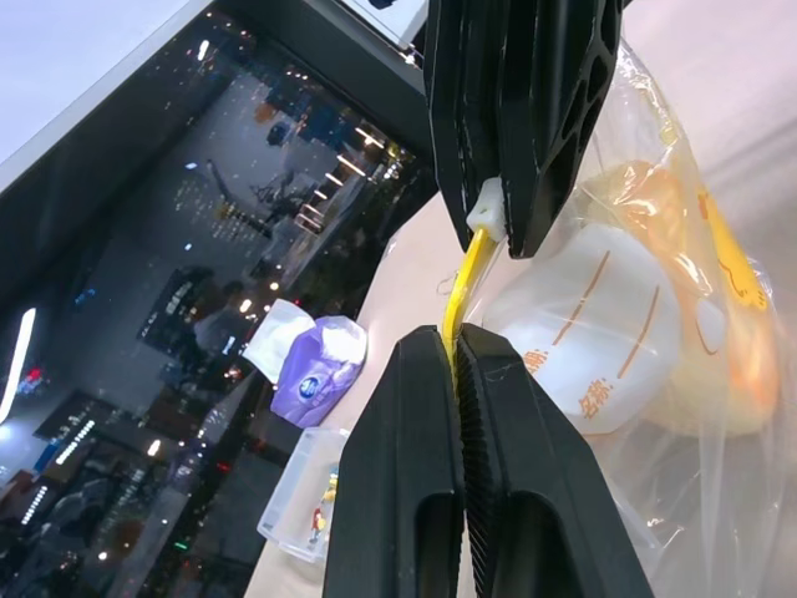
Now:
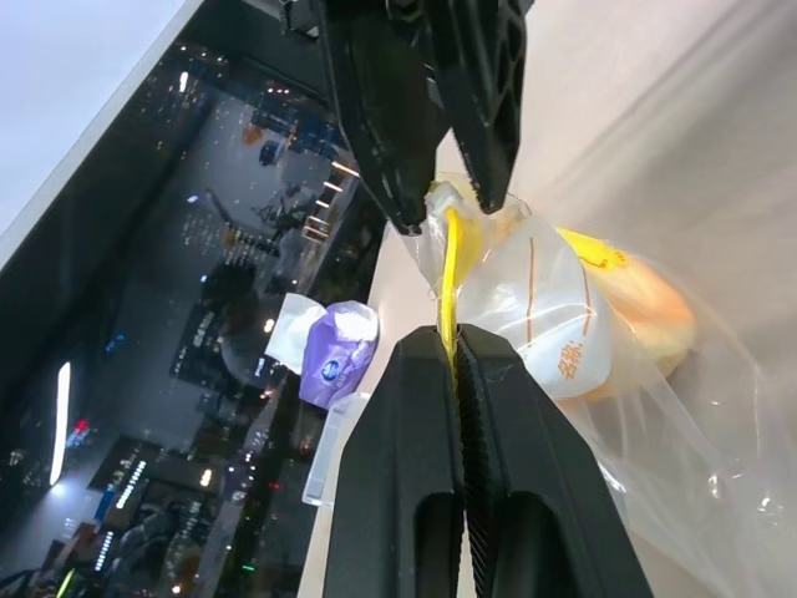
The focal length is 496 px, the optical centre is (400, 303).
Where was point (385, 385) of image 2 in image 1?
on the gripper
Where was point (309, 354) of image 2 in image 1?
[289, 366]
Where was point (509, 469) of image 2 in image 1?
on the gripper
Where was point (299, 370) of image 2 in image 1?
[275, 379]
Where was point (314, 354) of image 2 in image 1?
[294, 367]
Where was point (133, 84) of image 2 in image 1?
[156, 48]
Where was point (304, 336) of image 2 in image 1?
[286, 346]
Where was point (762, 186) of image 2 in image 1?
out of view
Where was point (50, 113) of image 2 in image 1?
[64, 63]
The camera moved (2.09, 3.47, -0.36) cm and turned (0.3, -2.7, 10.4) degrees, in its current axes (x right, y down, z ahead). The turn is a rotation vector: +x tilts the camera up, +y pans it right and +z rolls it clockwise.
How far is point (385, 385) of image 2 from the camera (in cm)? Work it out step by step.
Same point in image 1: it moves with the camera, so can't triangulate
Depth ≈ 7.3 cm
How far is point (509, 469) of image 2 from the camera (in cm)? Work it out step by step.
Same point in image 1: it moves with the camera, so can't triangulate
Depth ≈ 6.2 cm
